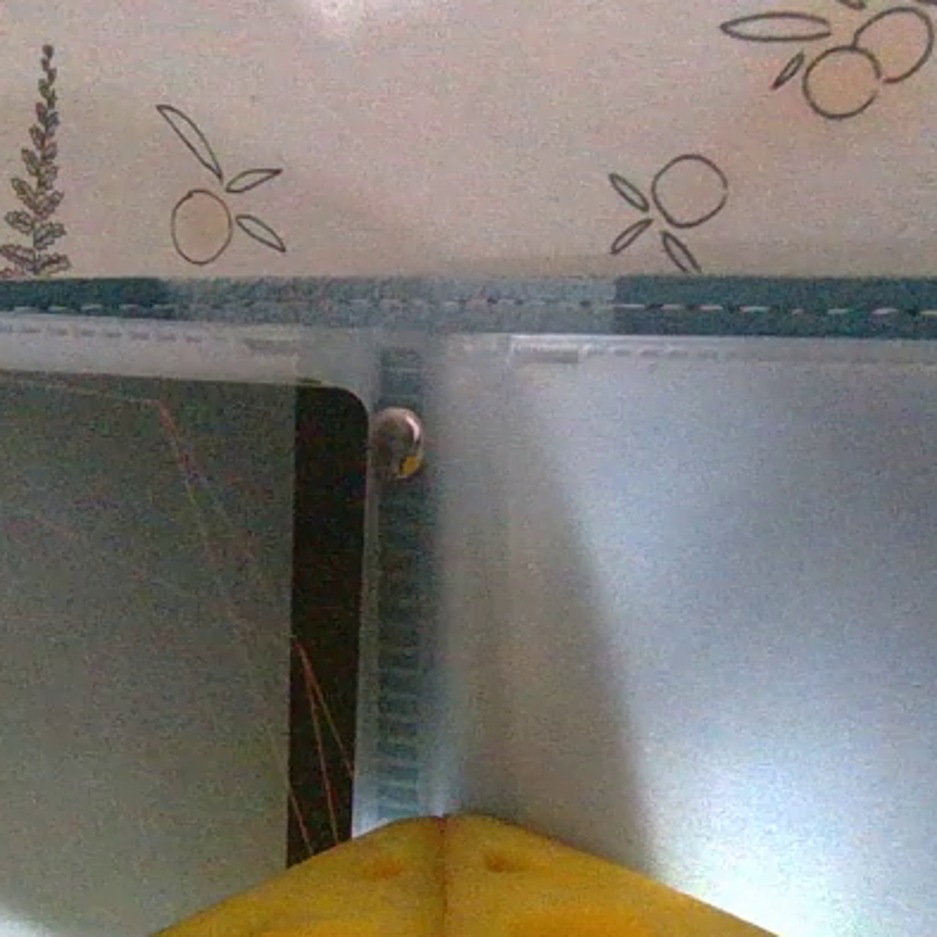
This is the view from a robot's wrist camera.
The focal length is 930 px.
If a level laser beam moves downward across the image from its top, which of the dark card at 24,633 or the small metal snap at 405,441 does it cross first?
the small metal snap

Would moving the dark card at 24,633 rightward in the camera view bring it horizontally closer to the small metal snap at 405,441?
yes

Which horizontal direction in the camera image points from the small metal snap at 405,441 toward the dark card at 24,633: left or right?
left

